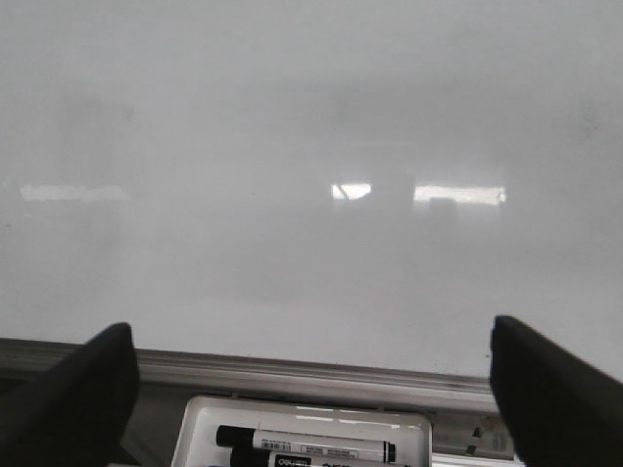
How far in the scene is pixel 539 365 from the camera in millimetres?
88

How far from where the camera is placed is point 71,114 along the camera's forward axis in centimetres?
25.9

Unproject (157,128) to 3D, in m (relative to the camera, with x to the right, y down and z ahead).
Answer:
(-0.081, -0.055, 0.252)

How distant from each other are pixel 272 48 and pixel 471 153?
0.358 feet

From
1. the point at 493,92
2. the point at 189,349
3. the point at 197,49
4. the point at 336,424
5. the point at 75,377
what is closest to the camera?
the point at 75,377

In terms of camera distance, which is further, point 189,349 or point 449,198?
point 189,349

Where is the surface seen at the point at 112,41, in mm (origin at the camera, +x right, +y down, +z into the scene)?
(-103, -99, 248)

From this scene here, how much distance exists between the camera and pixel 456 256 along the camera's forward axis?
0.237m

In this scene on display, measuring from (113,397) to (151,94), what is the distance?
0.642 feet

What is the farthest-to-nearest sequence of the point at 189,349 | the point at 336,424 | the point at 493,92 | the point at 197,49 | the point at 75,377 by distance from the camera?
the point at 336,424 > the point at 189,349 > the point at 197,49 > the point at 493,92 > the point at 75,377

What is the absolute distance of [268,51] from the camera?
23.6cm

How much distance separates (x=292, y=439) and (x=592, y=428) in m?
0.351

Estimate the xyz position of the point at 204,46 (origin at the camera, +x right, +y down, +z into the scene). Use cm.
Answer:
(-5.4, -9.4, 24.1)

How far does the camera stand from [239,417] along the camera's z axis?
40.4cm

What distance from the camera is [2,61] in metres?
0.261

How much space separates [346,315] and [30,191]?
0.188 m

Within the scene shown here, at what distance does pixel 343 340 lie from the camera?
0.254 m

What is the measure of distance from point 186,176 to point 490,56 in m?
0.160

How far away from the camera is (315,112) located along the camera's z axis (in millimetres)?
237

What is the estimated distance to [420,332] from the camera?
0.246 metres

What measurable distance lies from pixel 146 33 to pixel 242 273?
13.2cm

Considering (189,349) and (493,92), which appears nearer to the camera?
(493,92)

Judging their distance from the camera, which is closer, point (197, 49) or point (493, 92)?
point (493, 92)
